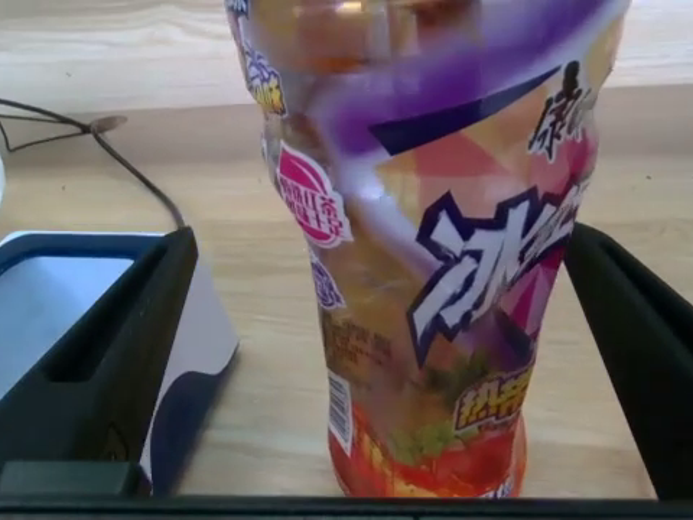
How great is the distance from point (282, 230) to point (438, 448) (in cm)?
22.1

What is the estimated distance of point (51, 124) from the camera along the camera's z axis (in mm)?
527

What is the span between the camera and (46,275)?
187 mm

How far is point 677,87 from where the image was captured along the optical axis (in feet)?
1.330

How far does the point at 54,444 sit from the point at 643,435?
0.332 feet

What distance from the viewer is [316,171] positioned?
0.229 feet

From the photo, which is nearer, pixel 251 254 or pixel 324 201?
pixel 324 201

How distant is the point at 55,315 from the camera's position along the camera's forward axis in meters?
0.171

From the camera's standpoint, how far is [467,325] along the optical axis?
0.285ft

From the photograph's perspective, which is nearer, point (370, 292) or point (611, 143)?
point (370, 292)

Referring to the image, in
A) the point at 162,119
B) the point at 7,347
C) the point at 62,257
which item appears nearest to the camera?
the point at 7,347

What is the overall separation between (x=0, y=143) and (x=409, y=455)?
1.851 ft

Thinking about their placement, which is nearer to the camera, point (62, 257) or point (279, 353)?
point (62, 257)

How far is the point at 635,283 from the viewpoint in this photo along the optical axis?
0.098 metres

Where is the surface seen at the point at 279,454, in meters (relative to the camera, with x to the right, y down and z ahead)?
(-0.026, 0.078, 0.189)

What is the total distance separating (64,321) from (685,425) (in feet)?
0.595

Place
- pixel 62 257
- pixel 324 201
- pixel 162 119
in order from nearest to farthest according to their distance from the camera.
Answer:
pixel 324 201 → pixel 62 257 → pixel 162 119

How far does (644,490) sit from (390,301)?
0.146m

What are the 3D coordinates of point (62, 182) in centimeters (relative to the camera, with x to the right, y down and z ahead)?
(-24.6, -6.7, 41.2)

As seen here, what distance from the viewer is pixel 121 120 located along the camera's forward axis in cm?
52.2

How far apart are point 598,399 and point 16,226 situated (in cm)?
40.3

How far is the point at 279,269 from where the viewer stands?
0.282 m

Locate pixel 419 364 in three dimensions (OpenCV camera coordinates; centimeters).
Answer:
(1.5, 2.1, 9.4)
